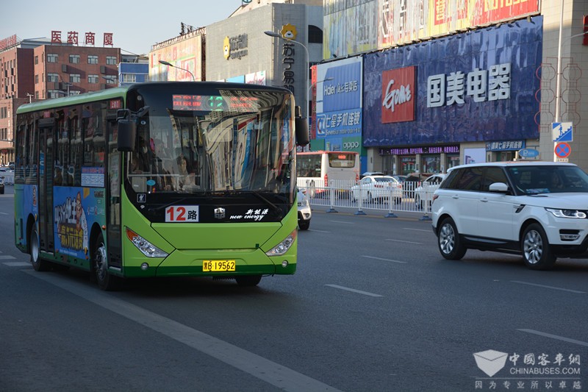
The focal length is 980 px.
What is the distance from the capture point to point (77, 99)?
546 inches

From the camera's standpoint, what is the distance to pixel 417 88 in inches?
2739

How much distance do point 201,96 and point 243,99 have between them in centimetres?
55

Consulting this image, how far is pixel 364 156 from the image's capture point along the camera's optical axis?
7788cm

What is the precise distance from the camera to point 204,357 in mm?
8133

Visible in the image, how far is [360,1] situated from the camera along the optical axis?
250 feet

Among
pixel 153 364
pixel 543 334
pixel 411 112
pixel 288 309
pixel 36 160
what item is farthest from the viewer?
pixel 411 112

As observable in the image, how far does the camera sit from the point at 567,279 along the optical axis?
47.9 ft

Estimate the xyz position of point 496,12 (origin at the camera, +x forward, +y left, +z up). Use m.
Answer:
(59.53, -12.33, 11.15)

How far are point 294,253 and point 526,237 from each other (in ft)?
17.5

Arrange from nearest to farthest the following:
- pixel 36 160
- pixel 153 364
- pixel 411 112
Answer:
pixel 153 364
pixel 36 160
pixel 411 112

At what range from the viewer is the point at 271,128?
12484 mm

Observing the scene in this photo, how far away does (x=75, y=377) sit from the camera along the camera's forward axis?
7.32 m

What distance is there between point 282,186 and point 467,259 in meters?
6.85

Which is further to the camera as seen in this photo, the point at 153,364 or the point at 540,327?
the point at 540,327

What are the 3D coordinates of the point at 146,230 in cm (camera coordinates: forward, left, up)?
(1191, 180, -42)

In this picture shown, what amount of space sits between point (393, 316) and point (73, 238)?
5.57m

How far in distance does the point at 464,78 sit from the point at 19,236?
1945 inches

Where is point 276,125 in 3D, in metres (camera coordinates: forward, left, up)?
(12.53, 0.22, 0.90)

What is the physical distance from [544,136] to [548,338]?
1905 inches

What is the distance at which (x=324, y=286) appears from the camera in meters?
13.6

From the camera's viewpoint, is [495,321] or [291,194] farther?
[291,194]

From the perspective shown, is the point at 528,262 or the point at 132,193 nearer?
the point at 132,193
